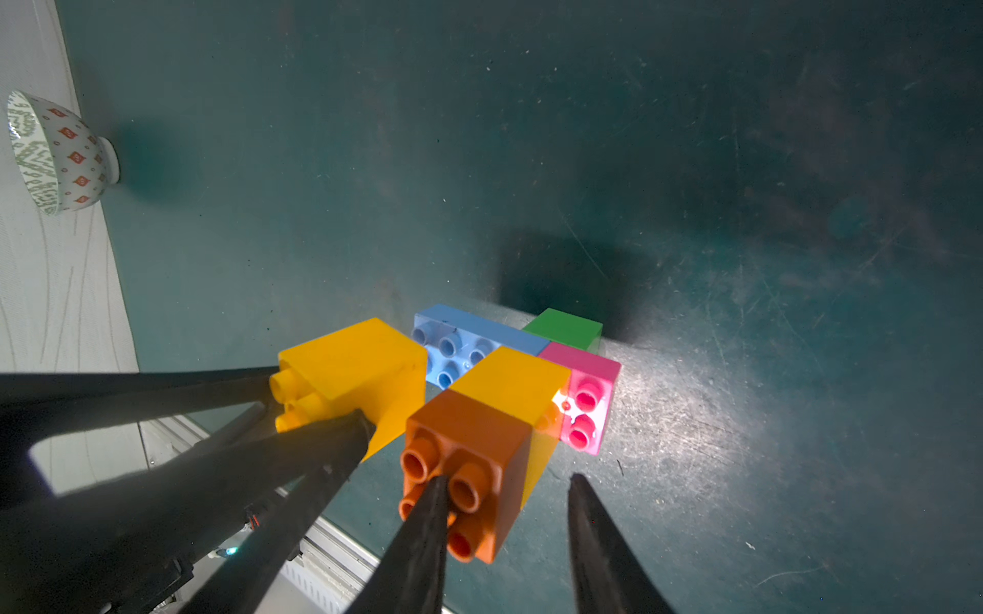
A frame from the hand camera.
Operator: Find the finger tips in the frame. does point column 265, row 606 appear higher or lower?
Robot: Lower.
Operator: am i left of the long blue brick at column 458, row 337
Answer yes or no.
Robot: No.
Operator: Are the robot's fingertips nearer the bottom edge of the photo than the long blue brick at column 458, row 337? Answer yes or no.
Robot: Yes.
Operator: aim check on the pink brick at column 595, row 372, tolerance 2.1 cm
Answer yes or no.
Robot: No.
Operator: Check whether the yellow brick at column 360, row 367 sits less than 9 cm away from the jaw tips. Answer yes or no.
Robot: Yes.
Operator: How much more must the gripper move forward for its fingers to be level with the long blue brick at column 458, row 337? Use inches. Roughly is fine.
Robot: ~3 in.
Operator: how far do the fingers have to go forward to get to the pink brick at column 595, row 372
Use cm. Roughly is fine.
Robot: ~5 cm.
